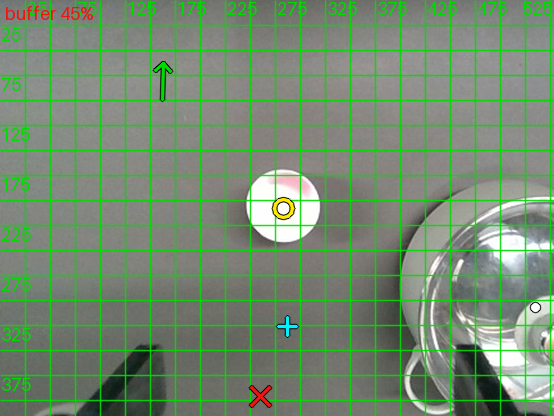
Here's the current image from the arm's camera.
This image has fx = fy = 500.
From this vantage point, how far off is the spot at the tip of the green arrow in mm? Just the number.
592
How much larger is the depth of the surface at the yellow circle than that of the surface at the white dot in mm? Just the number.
141
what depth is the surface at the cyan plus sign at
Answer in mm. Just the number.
629
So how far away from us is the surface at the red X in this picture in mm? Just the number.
647
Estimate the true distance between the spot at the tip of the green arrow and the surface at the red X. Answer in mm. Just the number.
429
